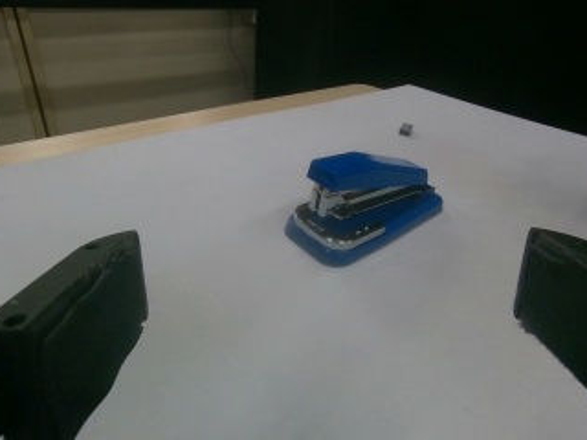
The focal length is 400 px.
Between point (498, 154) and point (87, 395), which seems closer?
point (87, 395)

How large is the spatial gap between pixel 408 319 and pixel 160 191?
0.694 feet

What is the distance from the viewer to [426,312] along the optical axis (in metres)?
0.23

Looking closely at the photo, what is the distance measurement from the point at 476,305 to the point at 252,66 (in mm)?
1838

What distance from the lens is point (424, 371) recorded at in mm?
198

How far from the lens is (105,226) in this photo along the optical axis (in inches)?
10.80

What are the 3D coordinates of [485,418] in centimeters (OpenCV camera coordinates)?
(8.6, 9.0, 17.9)

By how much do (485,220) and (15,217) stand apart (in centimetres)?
35.4

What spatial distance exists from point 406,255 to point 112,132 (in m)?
0.36

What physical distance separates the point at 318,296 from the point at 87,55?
1448 millimetres

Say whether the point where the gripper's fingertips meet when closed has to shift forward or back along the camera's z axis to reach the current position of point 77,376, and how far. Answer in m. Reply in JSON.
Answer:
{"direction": "back", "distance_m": 0.049}

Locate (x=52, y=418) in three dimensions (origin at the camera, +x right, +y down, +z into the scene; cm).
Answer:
(-3.7, 3.0, 6.0)

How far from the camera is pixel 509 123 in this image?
0.55 m

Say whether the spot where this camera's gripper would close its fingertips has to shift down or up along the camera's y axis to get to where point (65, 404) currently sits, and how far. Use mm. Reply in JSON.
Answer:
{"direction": "down", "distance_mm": 21}

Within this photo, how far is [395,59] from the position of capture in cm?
110.4

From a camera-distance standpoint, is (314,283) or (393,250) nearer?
(314,283)

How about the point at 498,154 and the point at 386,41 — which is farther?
the point at 386,41

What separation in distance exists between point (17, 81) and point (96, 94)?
24.7cm

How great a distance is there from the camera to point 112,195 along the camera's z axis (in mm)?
310

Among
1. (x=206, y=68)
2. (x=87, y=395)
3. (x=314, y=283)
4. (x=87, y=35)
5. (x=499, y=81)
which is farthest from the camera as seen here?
(x=206, y=68)

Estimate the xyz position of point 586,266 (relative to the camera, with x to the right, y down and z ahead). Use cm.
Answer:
(5.3, 0.8, 7.2)

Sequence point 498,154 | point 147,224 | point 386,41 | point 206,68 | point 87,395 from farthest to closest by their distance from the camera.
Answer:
point 206,68
point 386,41
point 498,154
point 147,224
point 87,395

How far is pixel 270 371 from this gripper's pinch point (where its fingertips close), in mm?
102

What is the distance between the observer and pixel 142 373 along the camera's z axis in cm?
18.3

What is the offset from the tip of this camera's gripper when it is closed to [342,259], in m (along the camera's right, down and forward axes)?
(0.023, 0.018, 0.144)

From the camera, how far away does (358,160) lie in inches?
10.54

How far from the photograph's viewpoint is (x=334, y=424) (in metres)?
0.17
